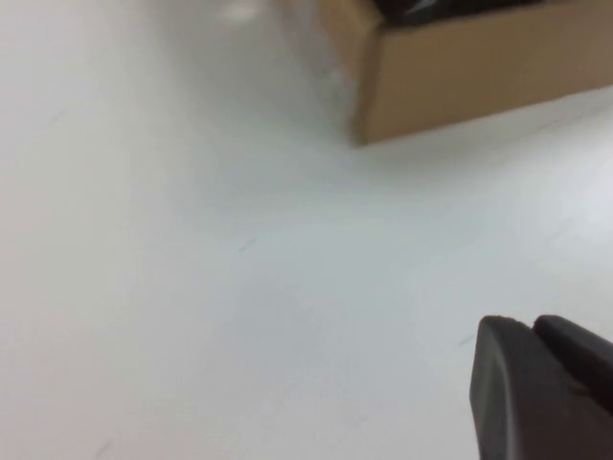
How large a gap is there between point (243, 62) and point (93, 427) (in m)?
0.32

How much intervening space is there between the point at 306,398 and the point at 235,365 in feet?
0.17

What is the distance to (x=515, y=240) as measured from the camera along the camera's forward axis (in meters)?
0.43

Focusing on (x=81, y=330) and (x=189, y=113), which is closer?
(x=81, y=330)

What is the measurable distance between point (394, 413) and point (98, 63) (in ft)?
1.20

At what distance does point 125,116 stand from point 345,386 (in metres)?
0.27

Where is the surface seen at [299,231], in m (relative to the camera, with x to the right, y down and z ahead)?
(-0.003, -0.009, 0.427)

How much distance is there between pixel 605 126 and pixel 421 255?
0.690 ft

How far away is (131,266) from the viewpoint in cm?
40.6

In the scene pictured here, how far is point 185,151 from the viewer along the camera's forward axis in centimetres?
45.5

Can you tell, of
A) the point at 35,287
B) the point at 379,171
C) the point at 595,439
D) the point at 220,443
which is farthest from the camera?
the point at 379,171

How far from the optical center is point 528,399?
0.265 feet

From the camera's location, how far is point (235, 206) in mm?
434

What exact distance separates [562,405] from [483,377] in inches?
1.13

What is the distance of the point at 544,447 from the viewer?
69 mm

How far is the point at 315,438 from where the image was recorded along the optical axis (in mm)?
361

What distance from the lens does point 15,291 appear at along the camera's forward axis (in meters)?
0.39

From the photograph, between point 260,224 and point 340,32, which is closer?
point 340,32

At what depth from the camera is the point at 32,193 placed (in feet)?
1.41

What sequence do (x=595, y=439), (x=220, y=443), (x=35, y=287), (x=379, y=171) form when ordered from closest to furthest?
(x=595, y=439)
(x=220, y=443)
(x=35, y=287)
(x=379, y=171)

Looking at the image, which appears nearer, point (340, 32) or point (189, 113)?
point (340, 32)

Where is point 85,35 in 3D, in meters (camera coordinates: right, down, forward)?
(-0.188, -0.179, 0.506)

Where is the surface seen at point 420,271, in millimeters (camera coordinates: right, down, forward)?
(85, 21, 417)
